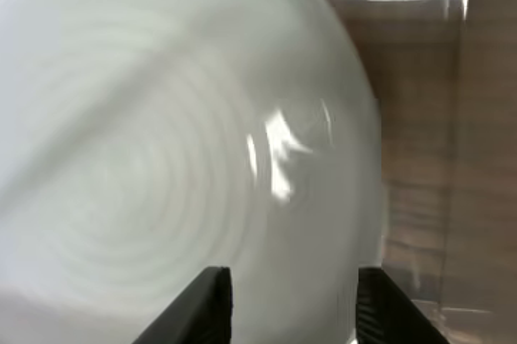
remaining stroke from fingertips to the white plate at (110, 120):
8 centimetres
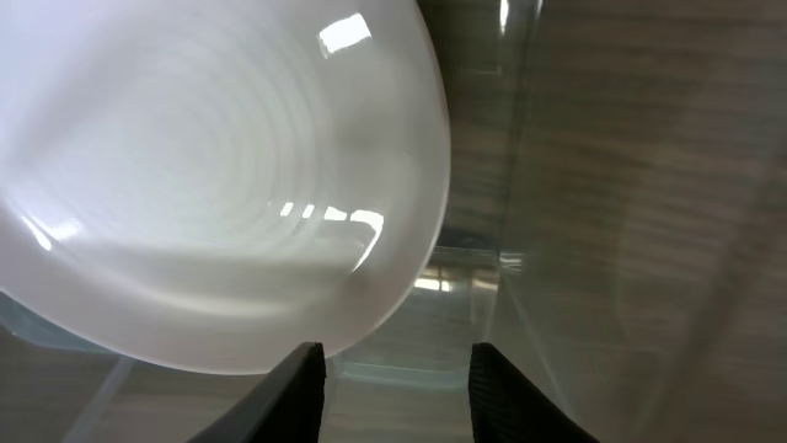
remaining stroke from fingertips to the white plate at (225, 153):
7 centimetres
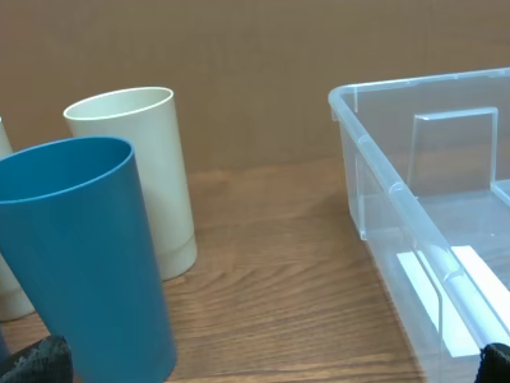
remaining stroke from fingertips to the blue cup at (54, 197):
11 centimetres
